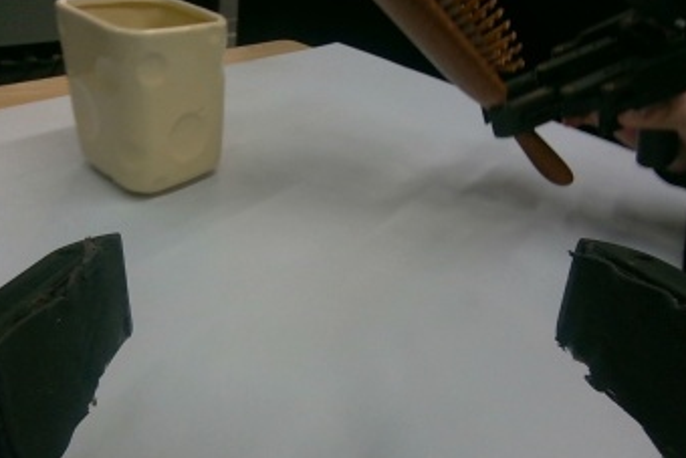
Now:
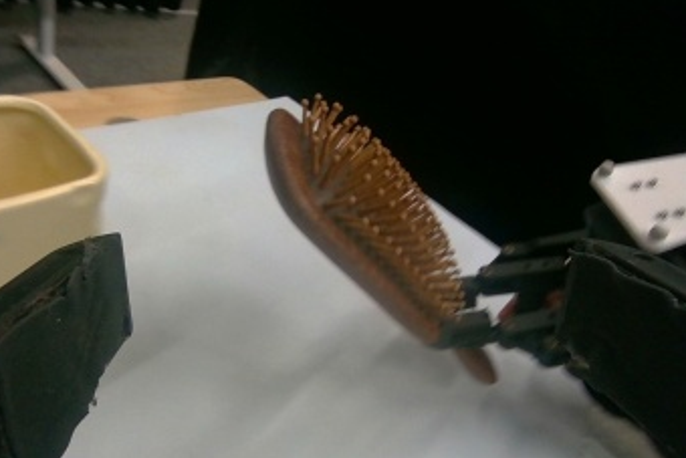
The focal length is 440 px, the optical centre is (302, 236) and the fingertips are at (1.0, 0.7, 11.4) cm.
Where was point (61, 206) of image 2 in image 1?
[201, 41]
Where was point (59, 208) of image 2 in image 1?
[200, 42]
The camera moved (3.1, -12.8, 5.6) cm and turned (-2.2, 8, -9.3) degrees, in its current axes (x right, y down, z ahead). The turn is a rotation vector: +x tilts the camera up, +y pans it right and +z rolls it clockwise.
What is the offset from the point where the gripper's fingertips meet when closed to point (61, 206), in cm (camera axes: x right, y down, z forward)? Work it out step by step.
In image 1: (201, 41)
Lens distortion: small
Corrected for the turn = (201, 41) rotated by (2.2, -8, 9.3) degrees = (168, -7)
Parallax in y = -7 − 206 = -213 px
Pixels from centre = -7 − 236 = -243 px
Depth = (focal length × move down − pixels from centre × move ahead) / parallax = (440 × (-12.8) − (-243) × 5.6) / (-213) = (-5632 − (-1360.8)) / (-213) = -4271.2 / (-213) = 20.1 cm
Right of the camera ≈ -11.2 cm
Down from the camera ≈ -1.4 cm
From the fingertips = (right, down, depth) − fingertips = (-11.2, -1.4, 20.1) − (1.0, 0.7, 11.4) = (-12.2, -2.1, 8.7) cm
Between the fingers? no
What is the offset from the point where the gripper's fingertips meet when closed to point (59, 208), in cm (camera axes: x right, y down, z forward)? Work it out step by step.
In image 1: (200, 42)
Lens distortion: small
Corrected for the turn = (200, 42) rotated by (2.2, -8, 9.3) degrees = (167, -7)
Parallax in y = -7 − 208 = -215 px
Pixels from centre = -7 − 236 = -243 px
Depth = (focal length × move down − pixels from centre × move ahead) / parallax = (440 × (-12.8) − (-243) × 5.6) / (-215) = (-5632 − (-1360.8)) / (-215) = -4271.2 / (-215) = 19.9 cm
Right of the camera = (x − centre x) × depth / focal length = (59 − 302) × 19.9 / 440 = -11.0 cm
Down from the camera = (y − centre y) × depth / focal length = (208 − 236) × 19.9 / 440 = -1.3 cm
From the fingertips = (right, down, depth) − fingertips = (-11.0, -1.3, 19.9) − (1.0, 0.7, 11.4) = (-12.0, -2.0, 8.5) cm
Between the fingers? no
